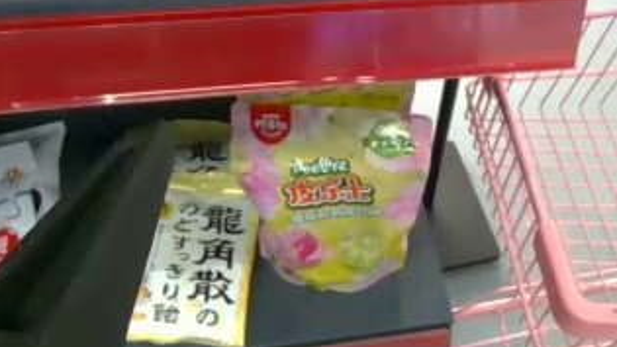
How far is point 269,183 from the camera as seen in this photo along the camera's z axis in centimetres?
57.2

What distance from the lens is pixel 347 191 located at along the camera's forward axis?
56.5 cm

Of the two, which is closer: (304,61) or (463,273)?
(304,61)

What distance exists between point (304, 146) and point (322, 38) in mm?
265

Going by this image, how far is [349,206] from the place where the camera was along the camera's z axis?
22.65 inches

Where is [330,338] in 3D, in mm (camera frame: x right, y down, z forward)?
(23, 160, 627)

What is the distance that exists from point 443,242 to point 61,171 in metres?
0.729

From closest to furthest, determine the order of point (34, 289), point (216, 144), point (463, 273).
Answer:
point (34, 289), point (216, 144), point (463, 273)

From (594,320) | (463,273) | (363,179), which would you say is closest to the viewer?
(594,320)

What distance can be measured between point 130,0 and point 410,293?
45.2 cm

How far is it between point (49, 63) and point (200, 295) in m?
0.384

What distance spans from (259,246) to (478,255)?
65.6 centimetres

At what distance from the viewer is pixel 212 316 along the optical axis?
2.050 ft

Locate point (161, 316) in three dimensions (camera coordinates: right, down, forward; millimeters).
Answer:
(-135, 135, 622)

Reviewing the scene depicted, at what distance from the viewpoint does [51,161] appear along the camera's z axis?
2.400ft

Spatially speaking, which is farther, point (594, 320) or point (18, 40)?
point (594, 320)

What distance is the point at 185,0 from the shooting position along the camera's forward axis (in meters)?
0.282

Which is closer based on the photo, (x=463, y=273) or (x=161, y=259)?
(x=161, y=259)

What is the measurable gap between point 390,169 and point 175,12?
0.985ft

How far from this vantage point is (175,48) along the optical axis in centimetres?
28.8

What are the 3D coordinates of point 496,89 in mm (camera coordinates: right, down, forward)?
(166, -73, 551)

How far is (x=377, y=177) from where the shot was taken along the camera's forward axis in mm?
552

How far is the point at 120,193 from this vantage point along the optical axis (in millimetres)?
106
